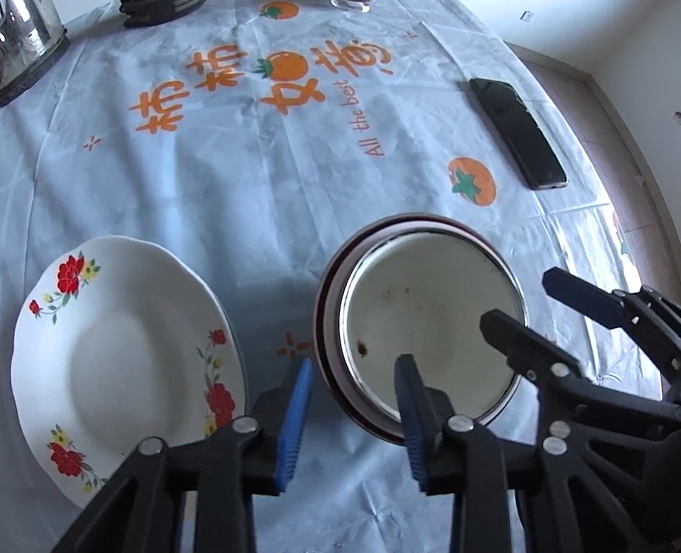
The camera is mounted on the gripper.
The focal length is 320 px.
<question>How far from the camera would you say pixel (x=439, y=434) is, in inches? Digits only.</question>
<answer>2.9</answer>
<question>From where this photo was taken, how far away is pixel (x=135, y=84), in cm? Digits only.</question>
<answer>24.3</answer>
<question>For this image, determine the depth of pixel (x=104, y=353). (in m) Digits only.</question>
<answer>0.162</answer>
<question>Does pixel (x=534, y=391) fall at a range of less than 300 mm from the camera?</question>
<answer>yes</answer>
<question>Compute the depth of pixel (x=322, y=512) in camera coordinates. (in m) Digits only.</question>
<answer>0.171</answer>
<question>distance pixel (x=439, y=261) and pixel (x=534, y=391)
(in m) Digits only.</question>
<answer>0.158</answer>
